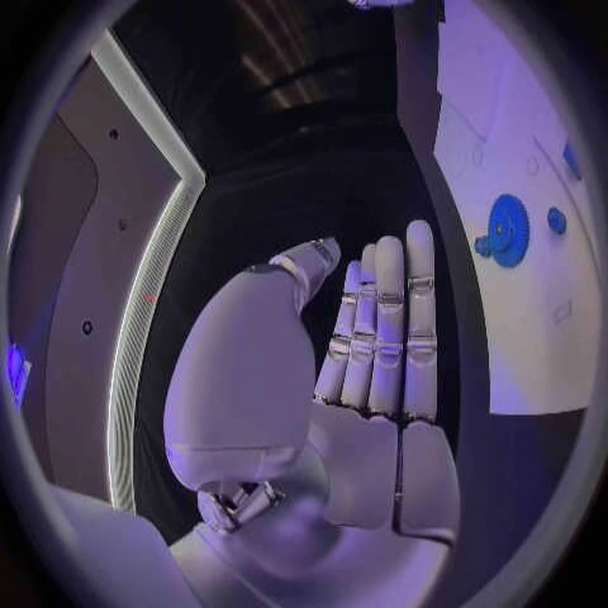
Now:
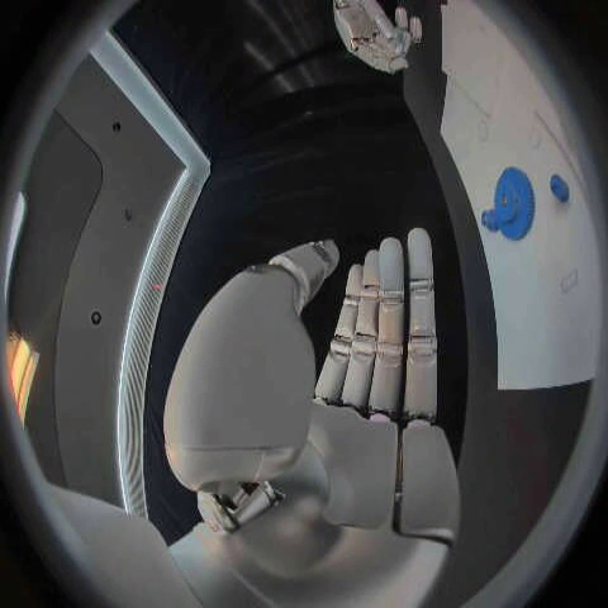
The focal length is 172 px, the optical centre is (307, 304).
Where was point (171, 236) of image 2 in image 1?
[164, 248]
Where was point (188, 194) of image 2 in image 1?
[182, 206]
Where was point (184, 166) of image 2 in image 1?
[179, 178]
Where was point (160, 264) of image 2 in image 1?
[152, 275]
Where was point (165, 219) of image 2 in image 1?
[158, 231]
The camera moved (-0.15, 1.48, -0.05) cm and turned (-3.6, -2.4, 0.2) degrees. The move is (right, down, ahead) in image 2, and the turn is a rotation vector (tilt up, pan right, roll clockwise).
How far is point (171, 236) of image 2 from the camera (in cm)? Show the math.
Same point in image 1: (164, 248)
Lens distortion: too large to triangulate
Depth by eye ≈ 99.5 cm
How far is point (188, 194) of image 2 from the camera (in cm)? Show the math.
Same point in image 1: (182, 206)
Lens distortion: too large to triangulate
Depth by eye ≈ 105.3 cm
